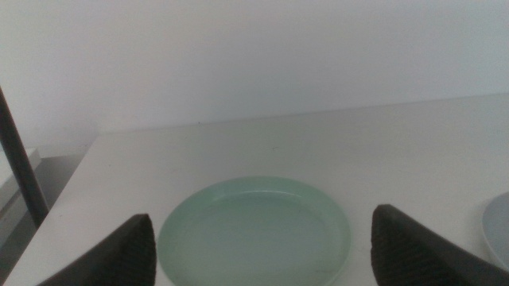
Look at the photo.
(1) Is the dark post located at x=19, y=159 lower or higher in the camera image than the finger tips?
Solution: higher
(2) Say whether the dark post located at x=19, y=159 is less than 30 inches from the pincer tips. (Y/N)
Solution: Y
